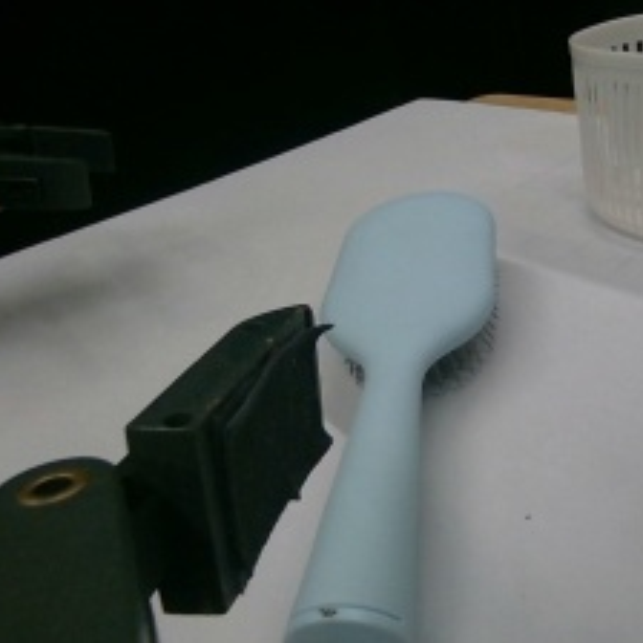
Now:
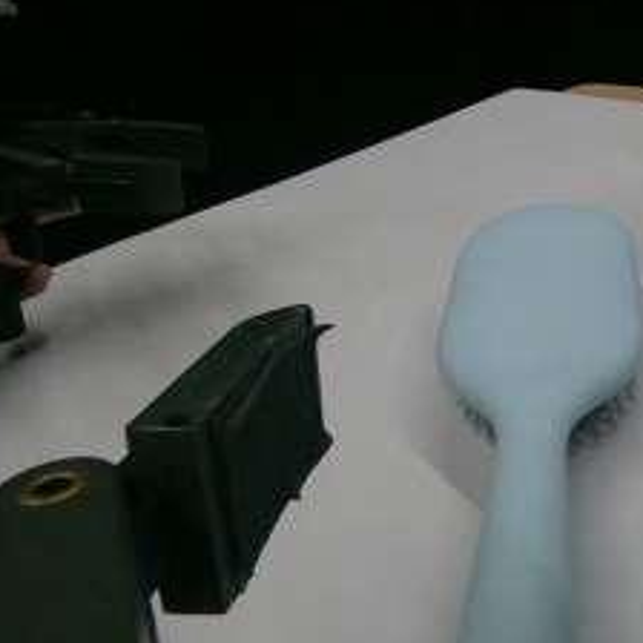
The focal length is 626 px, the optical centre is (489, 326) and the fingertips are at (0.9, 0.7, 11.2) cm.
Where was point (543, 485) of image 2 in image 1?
[398, 413]
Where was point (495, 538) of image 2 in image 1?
[353, 457]
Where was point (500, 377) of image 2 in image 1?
[369, 331]
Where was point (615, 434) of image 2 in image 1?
[474, 379]
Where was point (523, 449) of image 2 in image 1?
[383, 384]
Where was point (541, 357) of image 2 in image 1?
[403, 313]
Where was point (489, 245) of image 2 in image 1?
[370, 227]
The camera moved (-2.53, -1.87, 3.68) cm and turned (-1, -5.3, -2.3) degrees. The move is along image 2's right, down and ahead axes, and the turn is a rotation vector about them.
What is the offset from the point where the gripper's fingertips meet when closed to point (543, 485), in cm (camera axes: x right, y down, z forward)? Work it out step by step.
Match in image 1: (398, 413)
Lens distortion: small
Corrected for the turn = (398, 413) rotated by (1, 5.3, 2.3) degrees = (453, 399)
Disparity in x = 453 − 543 = -90 px
Pixels from centre = 453 − 489 = -36 px
Depth = (focal length × move right − pixels from centre × move ahead) / disparity = (626 × (-2.53) − (-36) × 3.68) / (-90) = (-1583.78 − (-132.48)) / (-90) = -1451.3 / (-90) = 16.1 cm
Right of the camera = (x − centre x) × depth / focal length = (543 − 489) × 16.1 / 626 = 1.4 cm
Down from the camera = (y − centre y) × depth / focal length = (485 − 326) × 16.1 / 626 = 4.1 cm
Offset = (right, down, depth) − fingertips = (1.4, 4.1, 16.1) − (0.9, 0.7, 11.2) = (0.5, 3.4, 4.9) cm
Is that point where the fingertips would close? no
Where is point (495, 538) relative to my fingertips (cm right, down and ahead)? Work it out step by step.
Match in image 1: (353, 457)
Lens distortion: small
Corrected for the turn = (353, 457) rotated by (1, 5.3, 2.3) degrees = (408, 439)
Disparity in y = 439 − 538 = -99 px
Pixels from centre = 439 − 326 = 113 px
Depth = (focal length × move down − pixels from centre × move ahead) / disparity = (626 × (-1.87) − 113 × 3.68) / (-99) = (-1170.62 − 415.84) / (-99) = -1586.46 / (-99) = 16.0 cm
Right of the camera = (x − centre x) × depth / focal length = (495 − 489) × 16.0 / 626 = 0.2 cm
Down from the camera = (y − centre y) × depth / focal length = (538 − 326) × 16.0 / 626 = 5.4 cm
Offset = (right, down, depth) − fingertips = (0.2, 5.4, 16.0) − (0.9, 0.7, 11.2) = (-0.7, 4.7, 4.8) cm
Is that point where the fingertips would close? no
